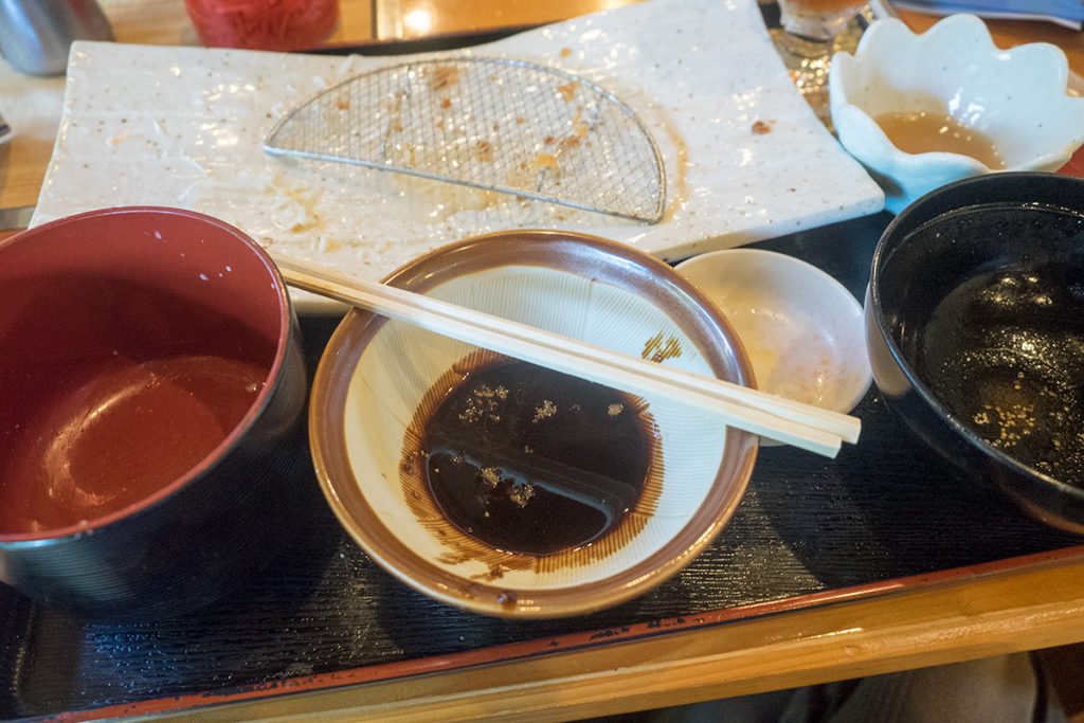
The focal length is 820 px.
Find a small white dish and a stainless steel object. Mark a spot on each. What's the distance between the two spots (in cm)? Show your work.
Small white dish: pixel (789, 324), depth ≈ 32.7 cm
Stainless steel object: pixel (486, 132), depth ≈ 38.7 cm
Gap in the image plane ≈ 15.6 cm
Depth gap = 38.7 - 32.7 = 6.0 cm
Straight-line distance = √(gap in the image plane² + depth gap²) = √(15.6² + 6.0²) = 16.7 cm
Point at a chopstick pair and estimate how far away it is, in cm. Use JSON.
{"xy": [585, 359], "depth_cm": 25.4}
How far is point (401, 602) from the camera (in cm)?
26.2
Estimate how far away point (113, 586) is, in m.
0.220
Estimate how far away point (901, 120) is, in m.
0.386
